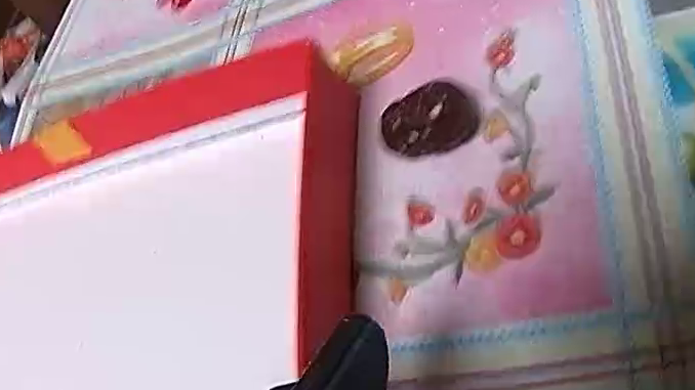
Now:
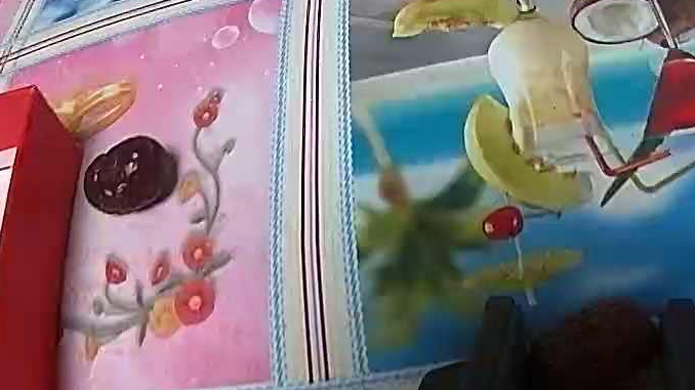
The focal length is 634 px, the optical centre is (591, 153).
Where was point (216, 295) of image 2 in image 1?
[541, 227]
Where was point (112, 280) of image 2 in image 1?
[416, 223]
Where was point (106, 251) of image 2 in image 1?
[405, 194]
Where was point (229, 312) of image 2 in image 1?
[557, 243]
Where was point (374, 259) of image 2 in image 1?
out of view
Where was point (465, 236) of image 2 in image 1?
out of view
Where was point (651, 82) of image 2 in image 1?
out of view
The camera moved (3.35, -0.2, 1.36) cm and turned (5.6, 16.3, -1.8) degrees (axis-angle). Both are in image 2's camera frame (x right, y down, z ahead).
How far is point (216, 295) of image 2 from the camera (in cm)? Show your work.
Match in image 1: (541, 227)
Lens distortion: too large to triangulate
Depth ~ 12.8 cm
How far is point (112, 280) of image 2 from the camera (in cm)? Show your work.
Match in image 1: (416, 223)
Lens distortion: too large to triangulate
Depth ~ 12.6 cm
